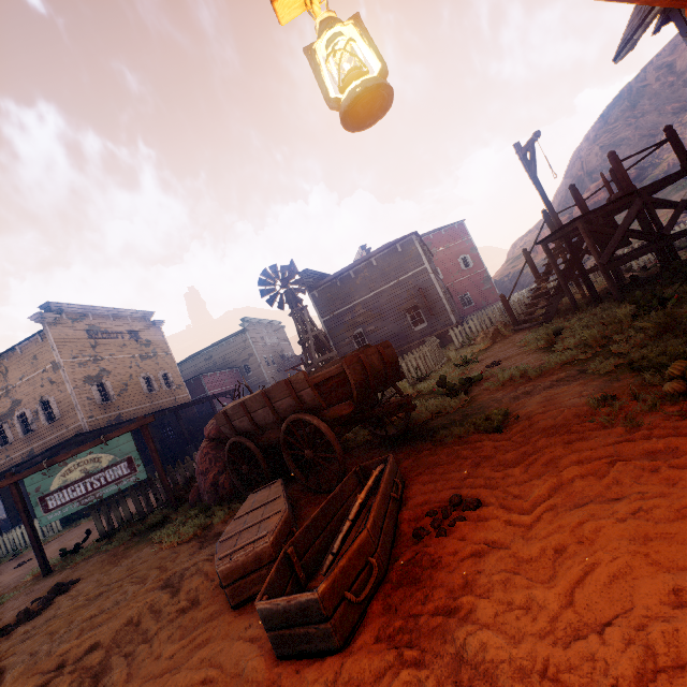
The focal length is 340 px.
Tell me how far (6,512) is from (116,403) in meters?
9.17

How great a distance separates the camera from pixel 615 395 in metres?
3.47

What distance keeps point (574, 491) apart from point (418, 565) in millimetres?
1209

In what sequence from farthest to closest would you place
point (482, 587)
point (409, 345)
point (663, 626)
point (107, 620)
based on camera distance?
point (409, 345) → point (107, 620) → point (482, 587) → point (663, 626)

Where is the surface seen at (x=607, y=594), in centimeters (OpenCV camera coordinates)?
(122, 116, 159)

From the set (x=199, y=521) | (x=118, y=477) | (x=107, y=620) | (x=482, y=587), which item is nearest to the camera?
(x=482, y=587)

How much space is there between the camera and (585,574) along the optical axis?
173cm

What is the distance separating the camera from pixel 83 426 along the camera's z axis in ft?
67.7

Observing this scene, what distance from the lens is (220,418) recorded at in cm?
617

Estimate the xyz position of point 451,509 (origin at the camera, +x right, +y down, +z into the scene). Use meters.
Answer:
(0.87, 1.34, 2.77)

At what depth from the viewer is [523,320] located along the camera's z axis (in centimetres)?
1160

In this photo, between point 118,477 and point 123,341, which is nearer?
point 118,477

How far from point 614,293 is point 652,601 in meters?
9.20

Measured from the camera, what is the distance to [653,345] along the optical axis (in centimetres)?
448

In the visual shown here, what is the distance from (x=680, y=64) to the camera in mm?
50281

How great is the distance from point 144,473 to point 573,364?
892 centimetres

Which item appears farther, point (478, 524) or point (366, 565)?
point (478, 524)

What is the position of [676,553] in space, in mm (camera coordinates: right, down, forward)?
(1569, 988, 1617)

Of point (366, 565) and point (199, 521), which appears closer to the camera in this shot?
point (366, 565)

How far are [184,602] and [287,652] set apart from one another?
5.85 ft

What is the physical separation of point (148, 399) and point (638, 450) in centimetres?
2916

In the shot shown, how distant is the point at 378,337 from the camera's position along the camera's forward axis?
22.6 meters

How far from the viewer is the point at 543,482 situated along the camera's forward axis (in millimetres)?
2619
